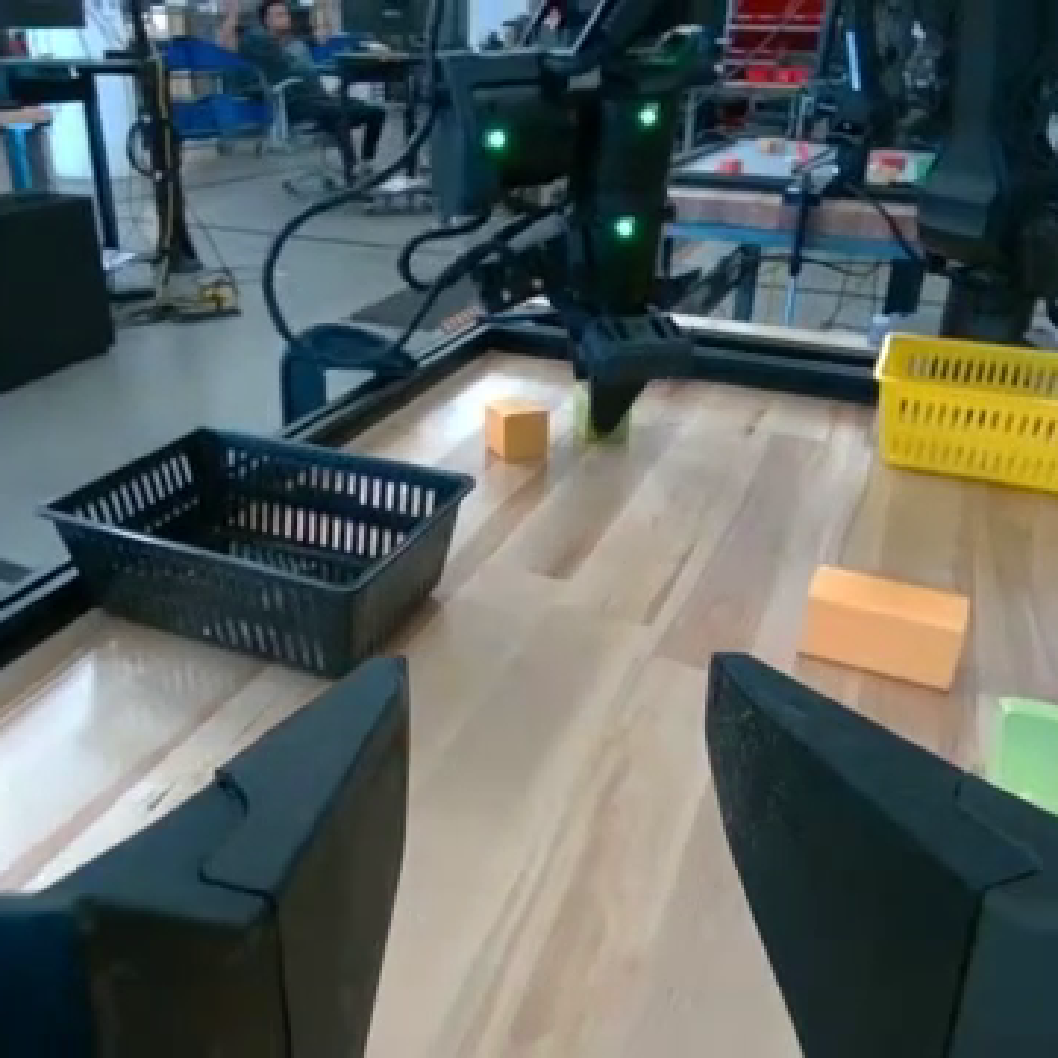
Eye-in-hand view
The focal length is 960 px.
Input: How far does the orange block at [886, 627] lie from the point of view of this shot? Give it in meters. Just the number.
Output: 0.382
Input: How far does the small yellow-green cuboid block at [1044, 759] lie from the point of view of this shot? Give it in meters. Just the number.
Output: 0.315
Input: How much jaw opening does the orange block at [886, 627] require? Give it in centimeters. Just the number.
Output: 3.8
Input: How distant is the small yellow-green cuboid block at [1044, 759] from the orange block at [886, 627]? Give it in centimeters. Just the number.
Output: 8.1
